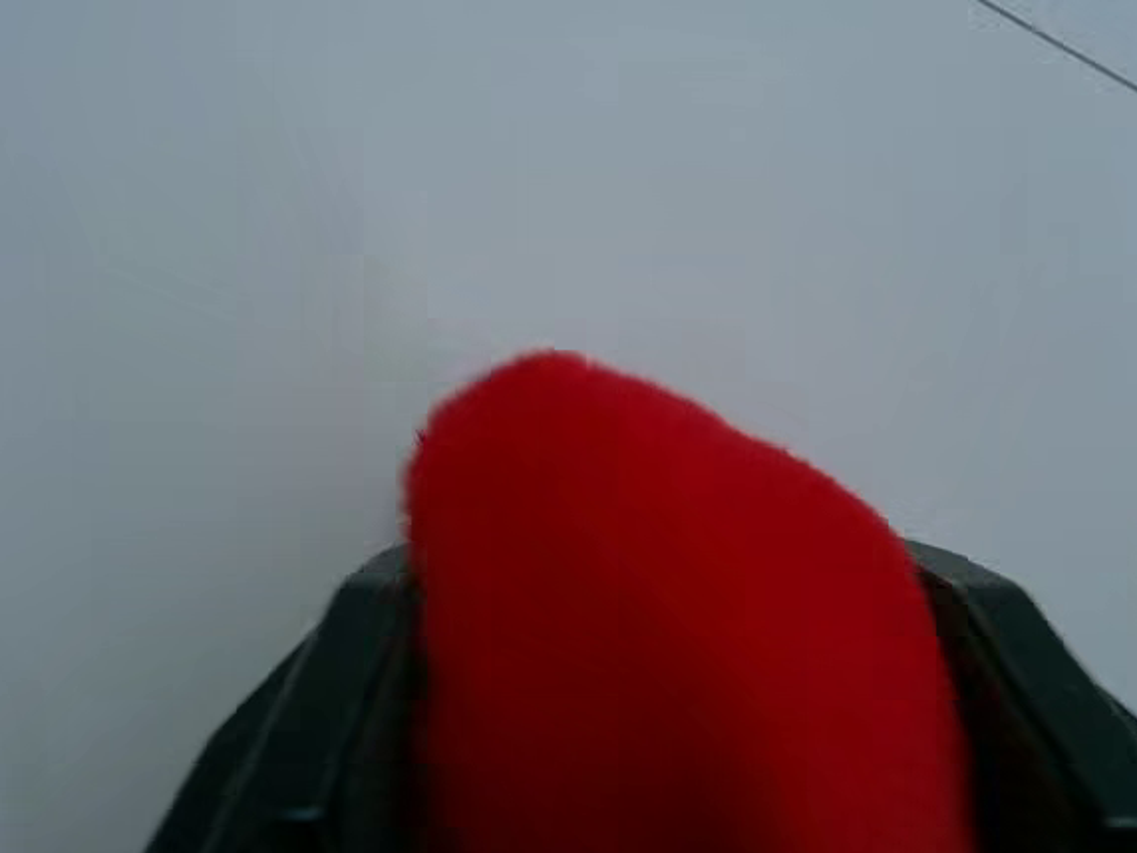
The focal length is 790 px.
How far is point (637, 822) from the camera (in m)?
0.061
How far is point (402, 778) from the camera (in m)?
0.068
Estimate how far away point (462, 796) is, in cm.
6.8
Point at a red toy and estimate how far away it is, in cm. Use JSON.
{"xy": [690, 740], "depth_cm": 5.9}
